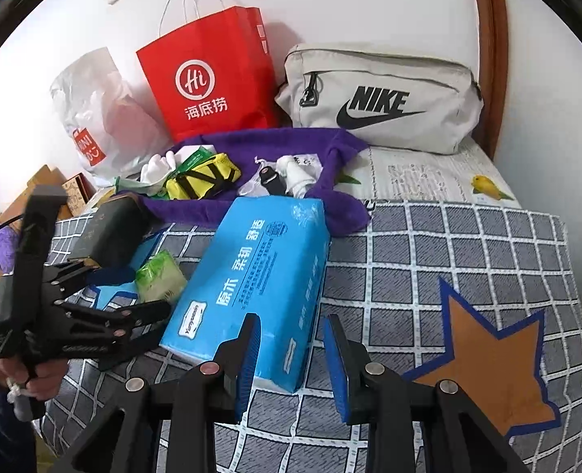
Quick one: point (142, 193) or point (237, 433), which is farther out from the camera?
point (142, 193)
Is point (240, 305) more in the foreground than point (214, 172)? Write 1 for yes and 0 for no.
1
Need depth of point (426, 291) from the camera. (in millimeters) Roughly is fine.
about 194 mm
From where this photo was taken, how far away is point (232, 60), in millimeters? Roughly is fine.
about 342 mm
